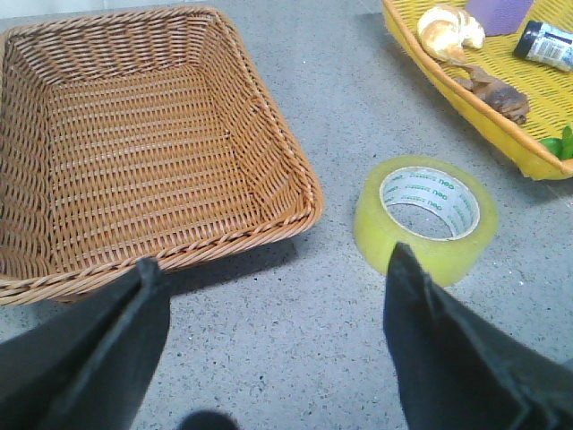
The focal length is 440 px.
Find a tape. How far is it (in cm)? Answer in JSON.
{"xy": [426, 183], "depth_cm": 39.9}
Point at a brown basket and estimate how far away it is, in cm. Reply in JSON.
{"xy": [148, 143], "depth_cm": 43.4}
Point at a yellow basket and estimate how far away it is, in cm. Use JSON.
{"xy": [548, 87], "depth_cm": 56.2}
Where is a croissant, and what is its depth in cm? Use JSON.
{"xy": [448, 29], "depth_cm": 54.9}
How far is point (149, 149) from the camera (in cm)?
42.7
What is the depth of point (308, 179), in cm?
34.4
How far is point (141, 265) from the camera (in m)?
0.10
